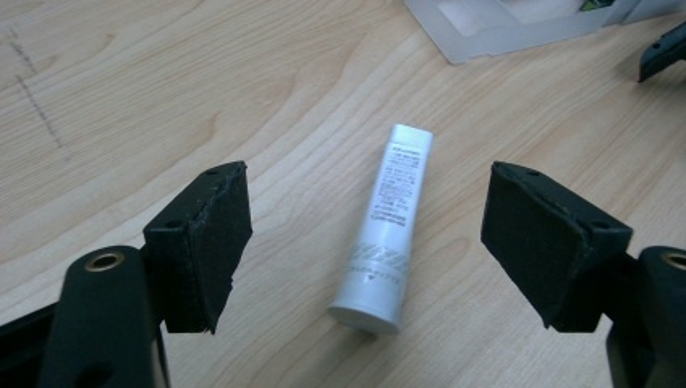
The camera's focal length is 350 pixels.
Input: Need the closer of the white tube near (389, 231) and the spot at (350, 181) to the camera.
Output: I'd say the white tube near (389, 231).
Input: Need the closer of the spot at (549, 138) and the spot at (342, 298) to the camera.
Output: I'd say the spot at (342, 298).
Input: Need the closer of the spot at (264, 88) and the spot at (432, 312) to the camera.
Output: I'd say the spot at (432, 312).
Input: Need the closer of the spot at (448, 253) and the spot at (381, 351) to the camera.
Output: I'd say the spot at (381, 351).
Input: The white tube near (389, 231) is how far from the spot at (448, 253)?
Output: Approximately 38 mm.
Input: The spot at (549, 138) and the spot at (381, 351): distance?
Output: approx 143 mm
